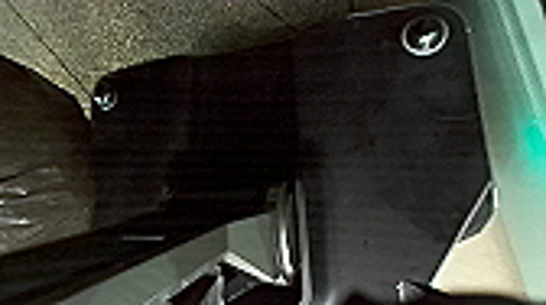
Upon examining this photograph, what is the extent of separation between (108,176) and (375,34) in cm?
51.8

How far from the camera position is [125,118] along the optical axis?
0.562 m

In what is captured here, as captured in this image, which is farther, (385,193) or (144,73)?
(144,73)

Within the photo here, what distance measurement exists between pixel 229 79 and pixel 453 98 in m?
0.338

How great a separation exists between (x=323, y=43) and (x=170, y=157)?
0.319 m

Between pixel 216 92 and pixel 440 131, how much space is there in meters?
0.350

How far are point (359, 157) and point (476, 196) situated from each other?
147 mm

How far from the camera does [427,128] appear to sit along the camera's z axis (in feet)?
1.284

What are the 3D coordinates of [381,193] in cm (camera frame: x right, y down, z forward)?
(14.8, 5.5, 39.7)

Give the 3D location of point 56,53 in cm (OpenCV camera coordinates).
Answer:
(-68.8, -31.8, 93.9)

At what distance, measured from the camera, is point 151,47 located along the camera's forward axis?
851 mm

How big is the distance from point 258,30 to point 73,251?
0.678m

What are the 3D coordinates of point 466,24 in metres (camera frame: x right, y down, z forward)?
(0.258, -0.171, 0.391)

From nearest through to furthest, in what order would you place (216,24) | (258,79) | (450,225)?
(450,225) → (258,79) → (216,24)

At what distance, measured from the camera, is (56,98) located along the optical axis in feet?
1.615

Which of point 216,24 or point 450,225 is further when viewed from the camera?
point 216,24

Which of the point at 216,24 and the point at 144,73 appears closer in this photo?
the point at 144,73

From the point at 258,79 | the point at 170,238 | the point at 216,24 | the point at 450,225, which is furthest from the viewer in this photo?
the point at 216,24

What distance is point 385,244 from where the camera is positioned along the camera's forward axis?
0.388 meters

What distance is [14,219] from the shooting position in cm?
38.6

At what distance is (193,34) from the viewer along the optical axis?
80.7 cm

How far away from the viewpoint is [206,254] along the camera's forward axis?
0.229 m

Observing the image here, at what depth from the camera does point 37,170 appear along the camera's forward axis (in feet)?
1.401
